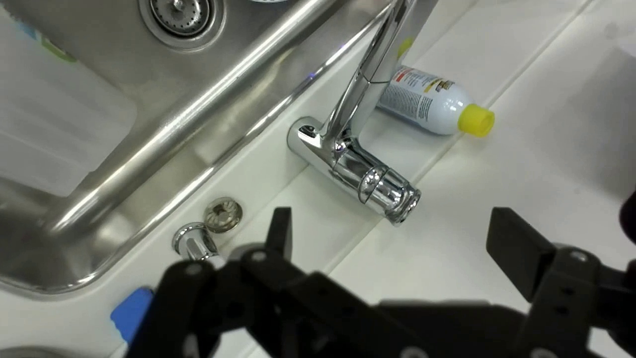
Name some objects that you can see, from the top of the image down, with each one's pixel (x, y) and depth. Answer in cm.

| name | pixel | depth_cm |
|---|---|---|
| metal sink strainer | [179, 24] | 51.1 |
| stainless steel sink | [199, 104] | 53.6 |
| translucent plastic container | [53, 108] | 41.0 |
| white bottle yellow cap | [477, 121] | 42.4 |
| chrome faucet | [333, 147] | 44.6 |
| round metal cap | [222, 215] | 49.8 |
| round metal cap | [192, 241] | 47.4 |
| blue sponge | [127, 316] | 47.2 |

